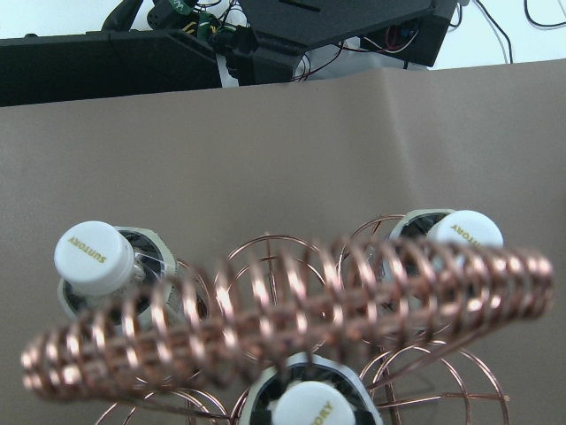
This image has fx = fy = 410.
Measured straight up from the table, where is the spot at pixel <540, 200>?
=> 0.0 cm.
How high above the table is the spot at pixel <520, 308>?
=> 22.8 cm.
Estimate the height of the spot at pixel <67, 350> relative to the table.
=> 22.7 cm.
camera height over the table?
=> 38.8 cm.
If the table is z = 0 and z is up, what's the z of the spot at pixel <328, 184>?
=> 0.0 cm.
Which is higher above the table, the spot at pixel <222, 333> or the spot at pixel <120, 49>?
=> The spot at pixel <222, 333>.
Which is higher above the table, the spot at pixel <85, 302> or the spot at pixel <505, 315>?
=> The spot at pixel <505, 315>.
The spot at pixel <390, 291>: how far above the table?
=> 23.5 cm.
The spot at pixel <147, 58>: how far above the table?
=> 1.9 cm.
